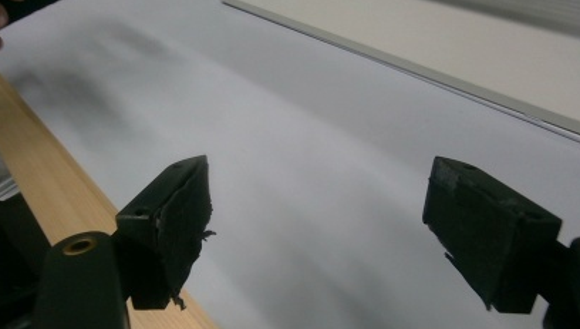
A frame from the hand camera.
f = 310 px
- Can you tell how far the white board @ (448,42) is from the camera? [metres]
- 0.249m
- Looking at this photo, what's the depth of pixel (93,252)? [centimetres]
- 6.1cm
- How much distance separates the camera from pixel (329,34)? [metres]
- 0.283m
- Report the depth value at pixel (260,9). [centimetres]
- 32.3cm
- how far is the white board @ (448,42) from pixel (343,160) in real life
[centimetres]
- 13.7cm
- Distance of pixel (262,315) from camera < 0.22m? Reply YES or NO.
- YES
